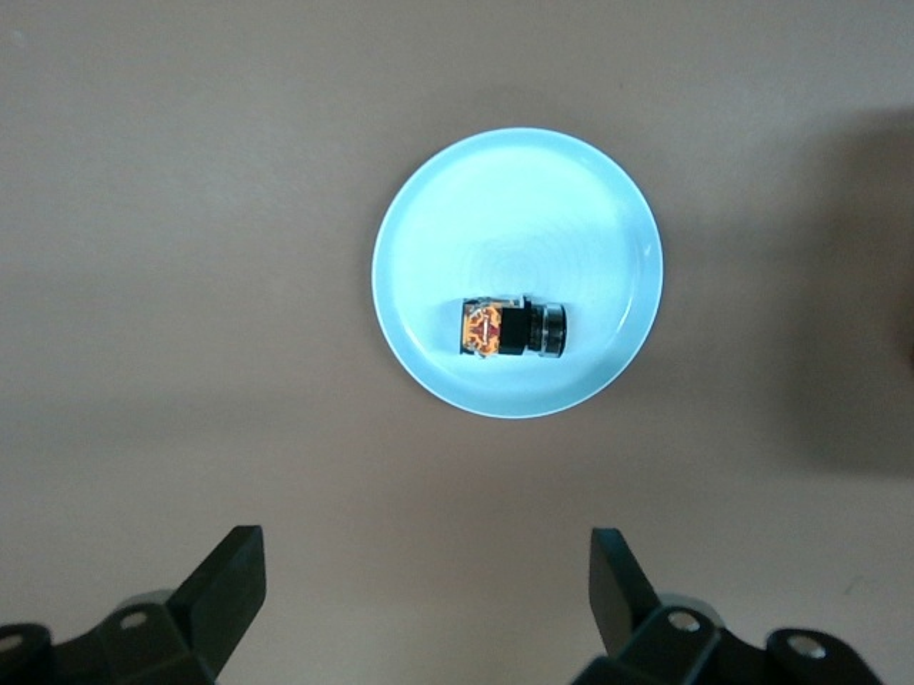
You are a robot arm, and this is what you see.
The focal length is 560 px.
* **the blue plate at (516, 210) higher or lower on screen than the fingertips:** Higher.
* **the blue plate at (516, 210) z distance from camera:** 355 mm.
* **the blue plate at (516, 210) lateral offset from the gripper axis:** Right: 45 mm.
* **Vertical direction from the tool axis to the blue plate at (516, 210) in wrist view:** Up.
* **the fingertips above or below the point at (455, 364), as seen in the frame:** Below.
